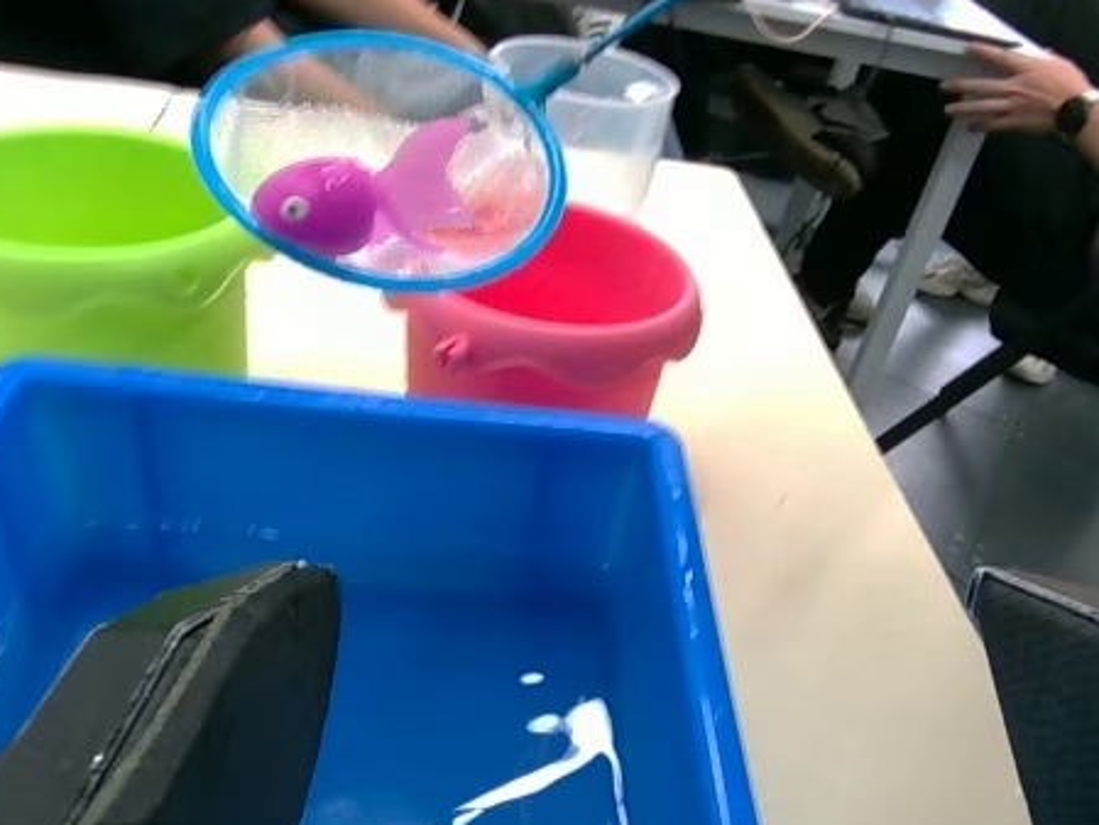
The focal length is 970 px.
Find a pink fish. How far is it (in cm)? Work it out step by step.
Location: (329, 206)
Edge pixels: (273, 234), (449, 181)
Span in the image = sqrt((449 - 273)^2 + (234 - 181)^2) = 184 px
True span: about 4.9 cm
Distance = focal length * true span / span in the image = 970 * 4.9 / 184 = 25.8 cm
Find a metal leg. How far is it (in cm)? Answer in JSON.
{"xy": [950, 175], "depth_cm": 124.5}
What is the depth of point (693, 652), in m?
0.224
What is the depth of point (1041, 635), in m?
0.088
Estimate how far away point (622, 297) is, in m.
0.373
